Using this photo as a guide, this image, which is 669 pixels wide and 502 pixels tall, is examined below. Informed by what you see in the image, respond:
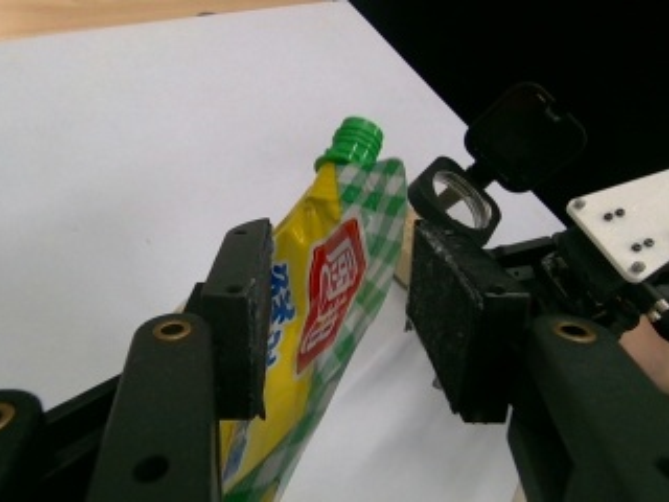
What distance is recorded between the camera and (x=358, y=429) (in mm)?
311

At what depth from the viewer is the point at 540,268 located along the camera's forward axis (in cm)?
30.4

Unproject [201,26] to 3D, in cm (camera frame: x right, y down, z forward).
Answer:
(-13.4, -22.7, 44.7)

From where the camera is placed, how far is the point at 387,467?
30.9cm

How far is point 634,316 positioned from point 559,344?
25.1 cm

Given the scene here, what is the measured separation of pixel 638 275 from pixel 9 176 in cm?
36.0

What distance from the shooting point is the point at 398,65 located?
2.027ft

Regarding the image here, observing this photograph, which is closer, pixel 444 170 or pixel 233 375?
pixel 233 375

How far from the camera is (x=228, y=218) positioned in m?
0.343

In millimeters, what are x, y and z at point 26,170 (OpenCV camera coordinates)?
(-198, -52, 275)

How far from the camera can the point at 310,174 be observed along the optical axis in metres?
0.418

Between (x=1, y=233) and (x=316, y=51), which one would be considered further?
(x=316, y=51)

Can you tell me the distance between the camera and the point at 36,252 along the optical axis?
253 millimetres

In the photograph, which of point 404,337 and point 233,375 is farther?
point 404,337

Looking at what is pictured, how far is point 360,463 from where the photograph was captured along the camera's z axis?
0.983 feet

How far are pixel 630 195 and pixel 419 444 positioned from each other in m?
0.210

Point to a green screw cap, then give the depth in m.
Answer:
(354, 137), 0.149 m

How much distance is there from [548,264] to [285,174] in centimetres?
21.9
